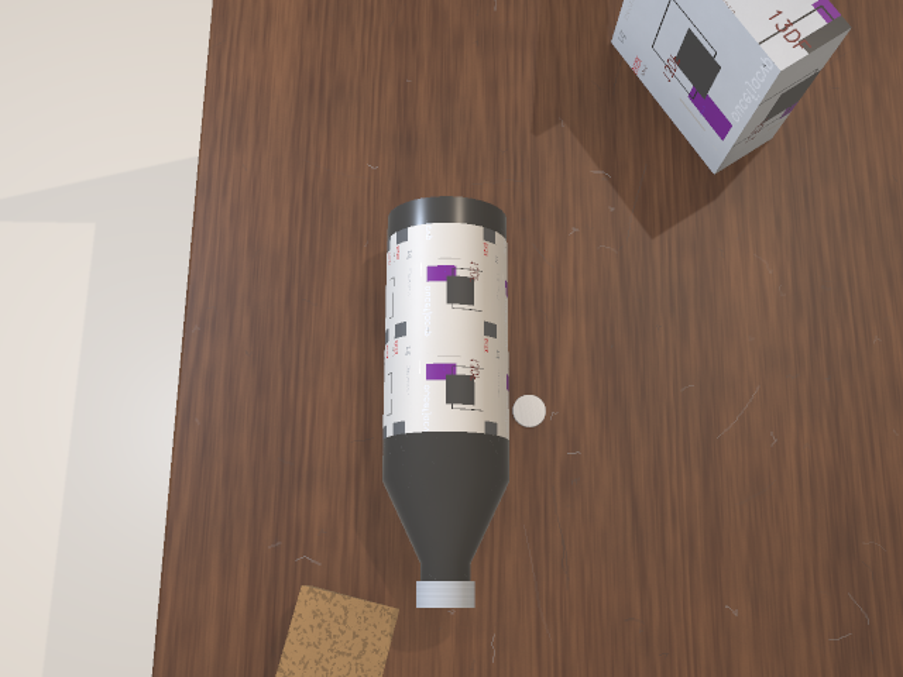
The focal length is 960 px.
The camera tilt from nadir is 15°.
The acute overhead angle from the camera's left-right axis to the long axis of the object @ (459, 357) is 90°.
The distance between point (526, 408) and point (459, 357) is 7.7 cm.
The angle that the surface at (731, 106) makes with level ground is 90°.
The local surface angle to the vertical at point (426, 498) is 57°.
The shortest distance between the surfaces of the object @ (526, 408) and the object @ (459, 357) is 1.6 cm.
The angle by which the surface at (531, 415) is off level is 0°.
